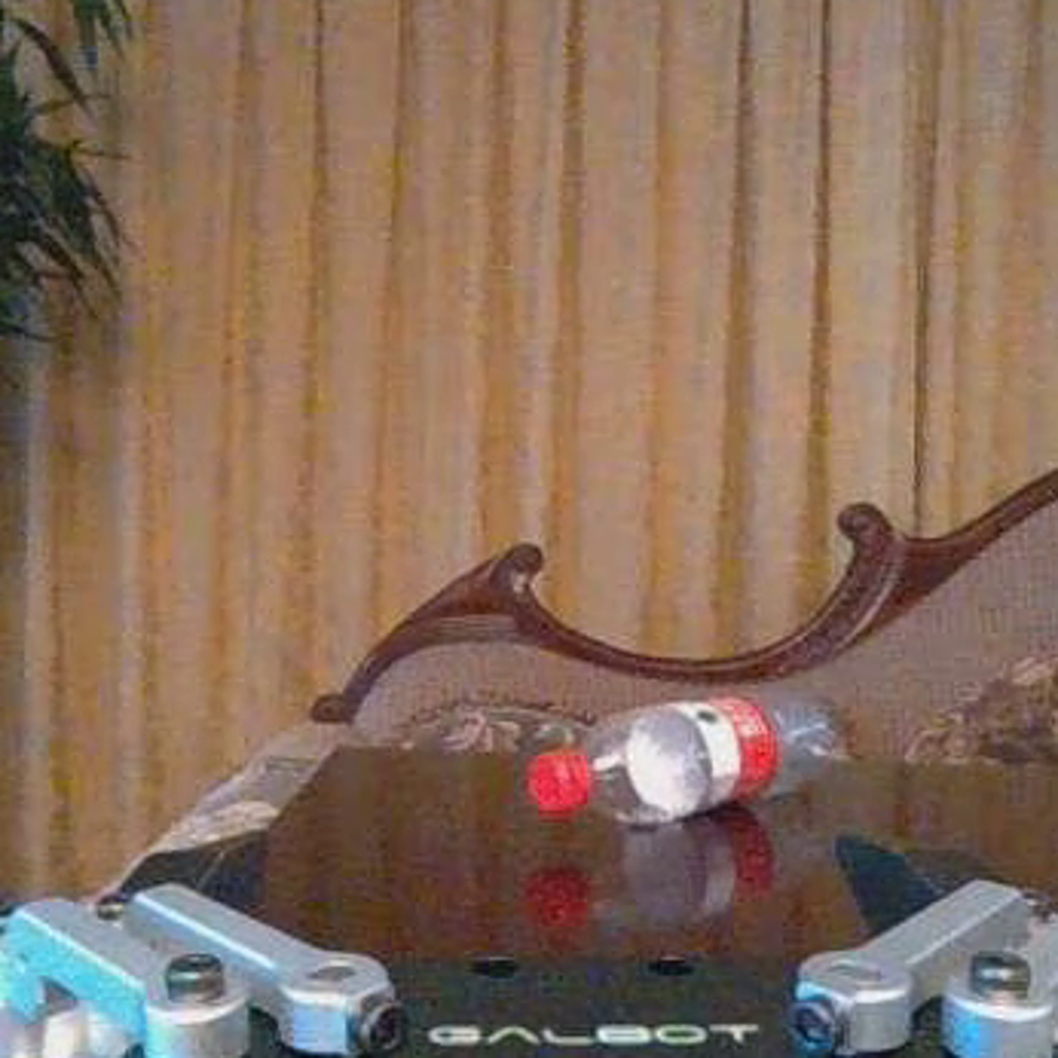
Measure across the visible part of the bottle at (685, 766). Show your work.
Real size ~ 6.2 cm
Endpoints: (669, 701), (697, 811)
Size in pixels = sqrt((697 - 669)**2 + (811 - 701)**2) = 114 px
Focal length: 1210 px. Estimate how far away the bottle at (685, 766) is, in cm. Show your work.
Distance = focal length * real size / size in pixels = 1210 * 6.2 / 114 = 65.8 cm
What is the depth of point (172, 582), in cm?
256.4
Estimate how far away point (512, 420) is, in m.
2.50
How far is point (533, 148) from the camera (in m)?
2.46
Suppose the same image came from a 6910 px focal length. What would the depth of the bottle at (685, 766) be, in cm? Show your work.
Distance = focal length * real size / size in pixels = 6910 * 6.2 / 114 = 375.8 cm
